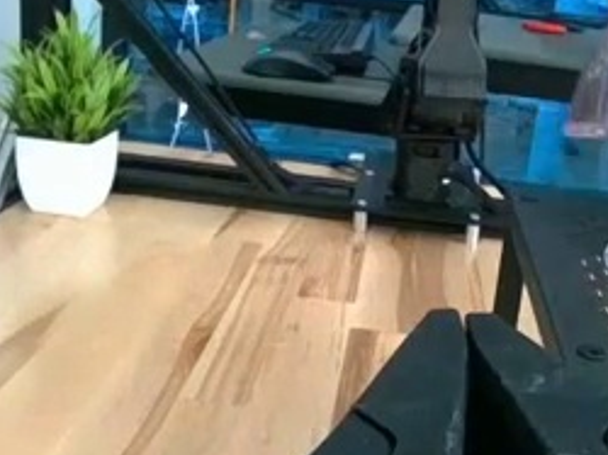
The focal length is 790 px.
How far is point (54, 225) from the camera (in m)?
0.66
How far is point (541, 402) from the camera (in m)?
0.08
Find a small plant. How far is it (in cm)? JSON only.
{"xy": [69, 103], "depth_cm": 66.2}
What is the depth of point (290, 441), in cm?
41.6
